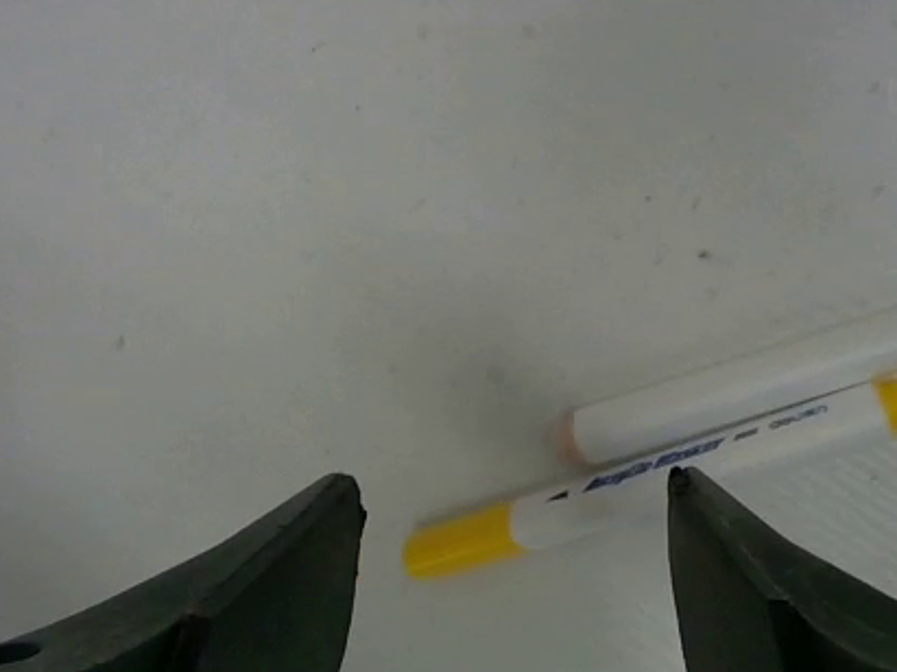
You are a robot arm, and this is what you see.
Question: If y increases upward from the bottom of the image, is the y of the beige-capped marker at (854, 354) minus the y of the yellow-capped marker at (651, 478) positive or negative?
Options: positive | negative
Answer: positive

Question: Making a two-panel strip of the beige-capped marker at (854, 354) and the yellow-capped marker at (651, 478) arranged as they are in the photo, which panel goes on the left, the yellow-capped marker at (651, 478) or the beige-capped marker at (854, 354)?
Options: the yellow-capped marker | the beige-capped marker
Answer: the yellow-capped marker

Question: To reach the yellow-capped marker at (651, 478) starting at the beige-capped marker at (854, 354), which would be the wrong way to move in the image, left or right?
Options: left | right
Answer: right

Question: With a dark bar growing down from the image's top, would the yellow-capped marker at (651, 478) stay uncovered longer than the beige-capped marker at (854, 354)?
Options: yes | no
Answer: yes

